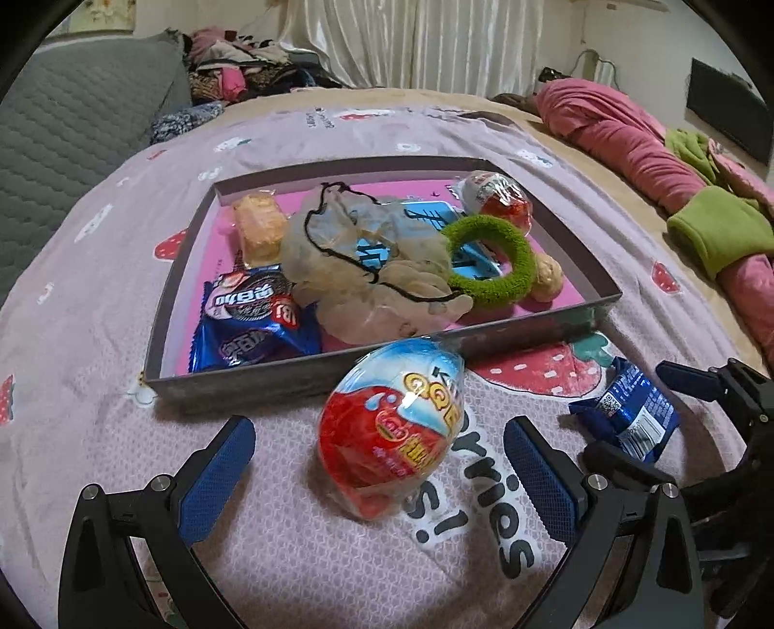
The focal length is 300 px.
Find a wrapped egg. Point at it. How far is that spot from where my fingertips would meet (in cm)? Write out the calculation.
Where the fingertips would meet: pixel (381, 409), depth ≈ 13.1 cm
Wrapped egg: pixel (392, 426), depth ≈ 9.3 cm
Ahead = object depth − fingertip depth = 9.3 − 13.1 = -3.8 cm
Right of the fingertips ≈ 0.4 cm
Down from the fingertips ≈ -0.4 cm
Straight-line distance = √(ahead² + right² + down²) = √((-3.8)² + 0.4² + (-0.4)²) = 3.8 cm
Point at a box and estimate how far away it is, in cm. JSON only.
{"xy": [252, 387], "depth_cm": 13.3}
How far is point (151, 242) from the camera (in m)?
0.229
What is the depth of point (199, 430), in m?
0.132
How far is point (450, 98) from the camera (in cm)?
93.3
